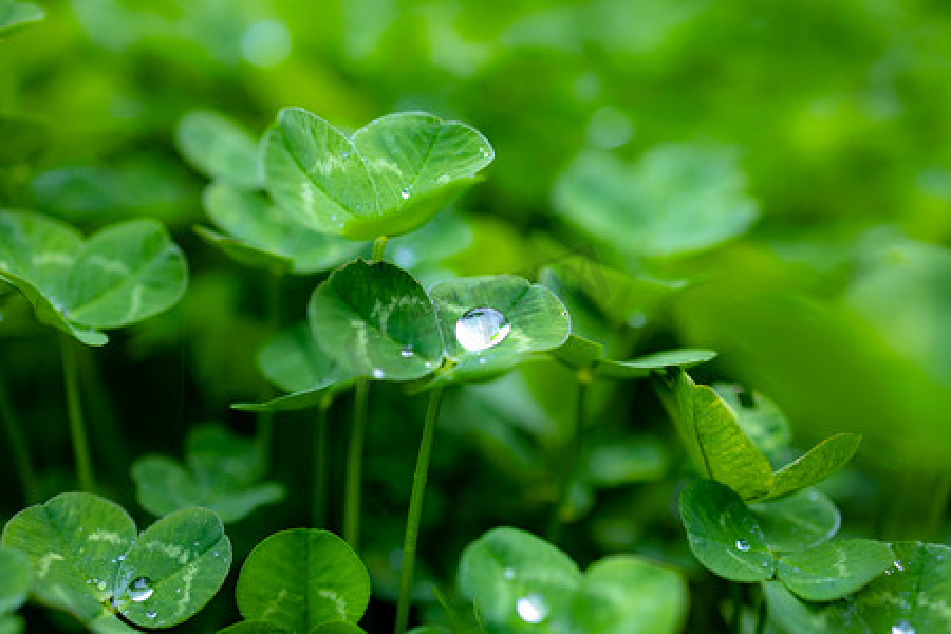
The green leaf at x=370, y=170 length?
Approximately 21 mm.

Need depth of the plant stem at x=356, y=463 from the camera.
Approximately 130 mm.

